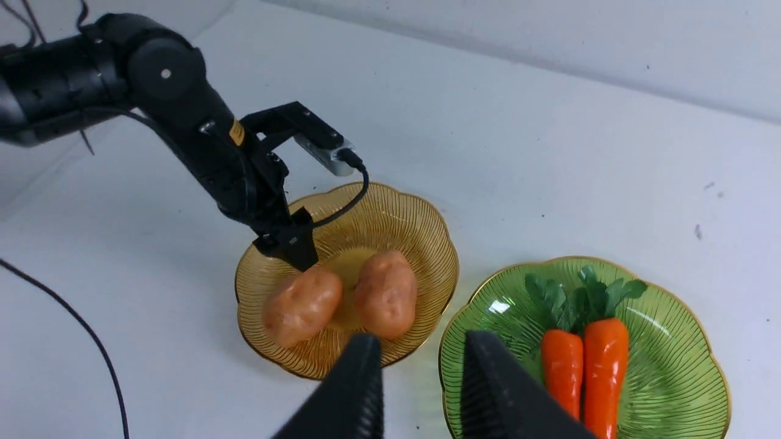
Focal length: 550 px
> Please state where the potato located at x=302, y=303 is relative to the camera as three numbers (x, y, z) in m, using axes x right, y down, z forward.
[-0.085, 0.076, 0.534]
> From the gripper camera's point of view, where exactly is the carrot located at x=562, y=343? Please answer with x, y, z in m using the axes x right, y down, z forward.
[0.147, 0.101, 0.473]
